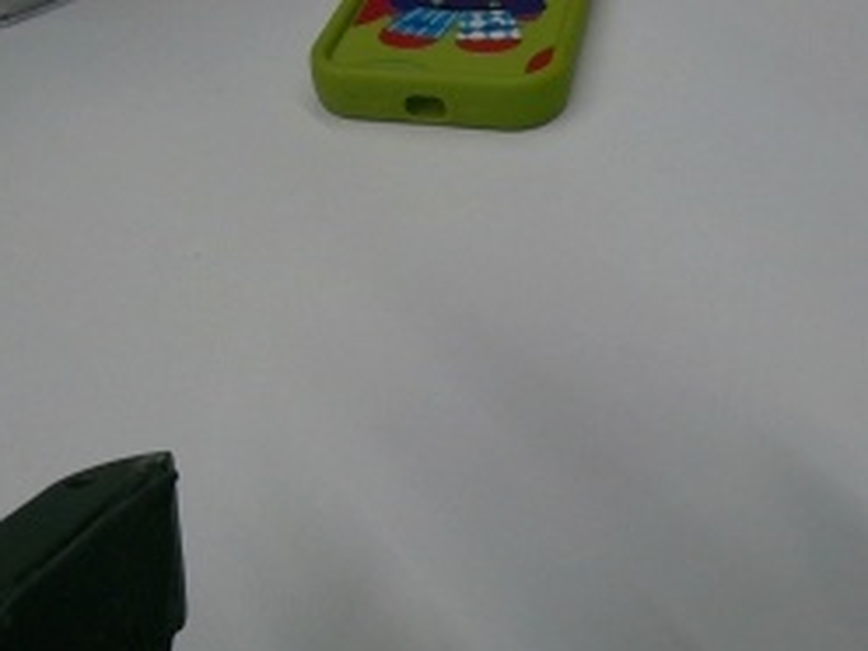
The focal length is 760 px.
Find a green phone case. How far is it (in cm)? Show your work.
Position in the image: (442, 61)
Edges: (313, 64), (572, 64)
Apparent size = 572 - 313 = 259 px
Actual size ≈ 7.3 cm
Depth = focal length · actual size / apparent size = 760 · 7.3 / 259 = 21.4 cm
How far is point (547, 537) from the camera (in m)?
0.142
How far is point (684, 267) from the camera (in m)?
0.177
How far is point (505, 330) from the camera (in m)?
0.171
